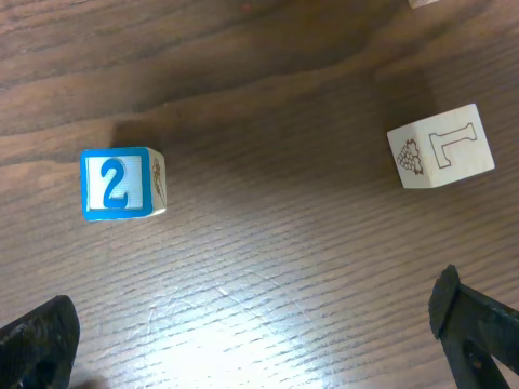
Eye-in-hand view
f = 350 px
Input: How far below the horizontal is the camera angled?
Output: 86°
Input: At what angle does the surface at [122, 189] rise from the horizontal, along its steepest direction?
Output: 1°
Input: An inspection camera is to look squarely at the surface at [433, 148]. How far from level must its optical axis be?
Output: 87°
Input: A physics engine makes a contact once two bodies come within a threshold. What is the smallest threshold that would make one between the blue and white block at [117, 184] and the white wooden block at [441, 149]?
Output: 111 mm
